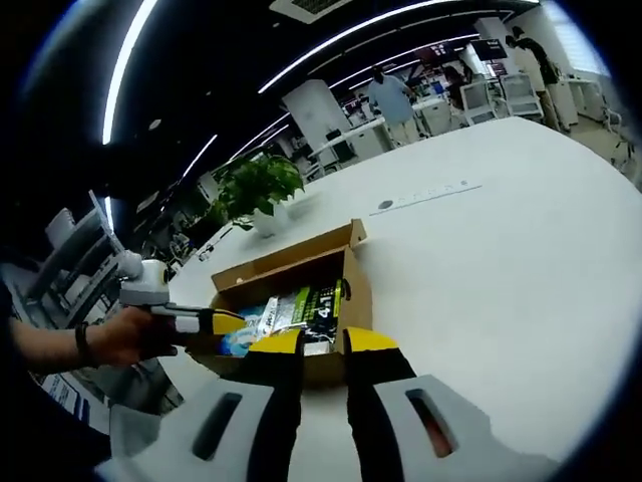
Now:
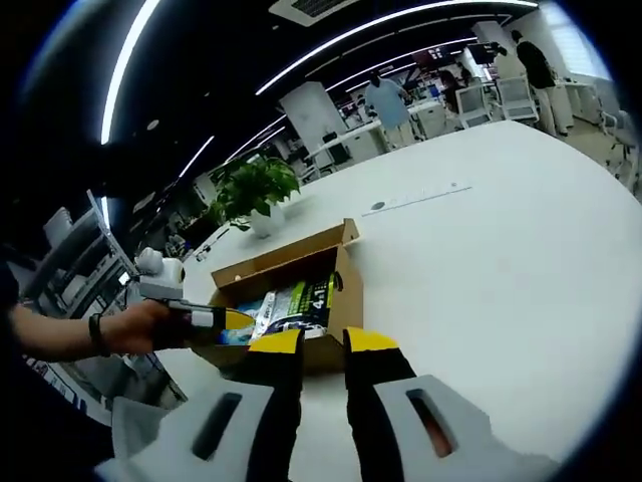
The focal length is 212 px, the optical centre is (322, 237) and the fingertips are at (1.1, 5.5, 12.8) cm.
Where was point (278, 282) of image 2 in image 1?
[281, 287]
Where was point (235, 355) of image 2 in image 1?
[236, 363]
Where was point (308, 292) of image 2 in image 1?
[313, 299]
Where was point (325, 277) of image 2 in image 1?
[331, 283]
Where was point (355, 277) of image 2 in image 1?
[363, 281]
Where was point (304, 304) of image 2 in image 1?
[308, 312]
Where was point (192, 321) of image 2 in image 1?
[176, 328]
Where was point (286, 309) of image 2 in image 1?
[289, 317]
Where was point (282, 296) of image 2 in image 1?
[285, 302]
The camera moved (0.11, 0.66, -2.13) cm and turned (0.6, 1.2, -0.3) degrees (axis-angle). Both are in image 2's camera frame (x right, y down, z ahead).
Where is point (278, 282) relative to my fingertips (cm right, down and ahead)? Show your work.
Same point in image 1: (281, 287)
Lens distortion: small
Without the rotation = (281, 287) rotated by (-0.6, -1.2, 0.3) degrees = (276, 289)
Parallax in y = 289 - 282 = 7 px, too small to triangulate
Depth ≈ 36.9 cm
Right of the camera ≈ -7.8 cm
Down from the camera ≈ 8.2 cm
Offset = (right, down, depth) - fingertips = (-7.8, 8.2, 36.9) - (1.1, 5.5, 12.8) = (-8.9, 2.7, 24.1) cm
Would the fingertips close on that exact spot? no
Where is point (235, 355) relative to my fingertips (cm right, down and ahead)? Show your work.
Same point in image 1: (236, 363)
Lens distortion: too large to triangulate
Depth ≈ 26.6 cm
Right of the camera ≈ -13.2 cm
Down from the camera ≈ 18.1 cm
Offset = (right, down, depth) - fingertips = (-13.2, 18.1, 26.6) - (1.1, 5.5, 12.8) = (-14.3, 12.6, 13.8) cm
Would the fingertips close on that exact spot? no
